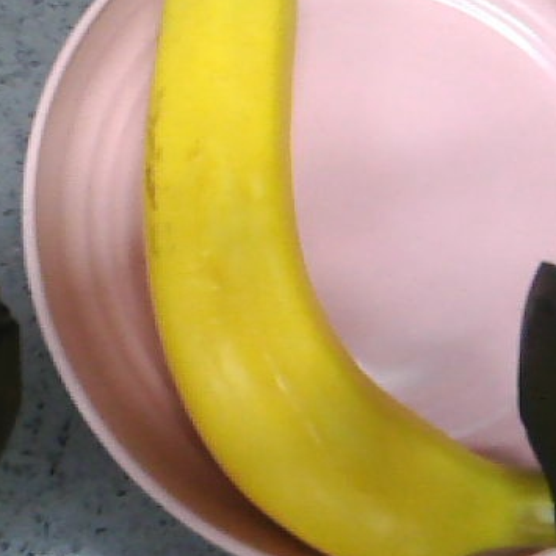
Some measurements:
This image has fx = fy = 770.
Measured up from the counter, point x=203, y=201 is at 2 inches.
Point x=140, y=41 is 1 inch above the counter.
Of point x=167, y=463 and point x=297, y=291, point x=297, y=291 is higher.
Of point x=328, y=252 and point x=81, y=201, point x=328, y=252 is lower.
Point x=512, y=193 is 0 inches above the counter.
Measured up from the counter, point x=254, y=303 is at 2 inches.
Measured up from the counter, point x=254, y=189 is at 2 inches.
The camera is 9 inches above the counter.
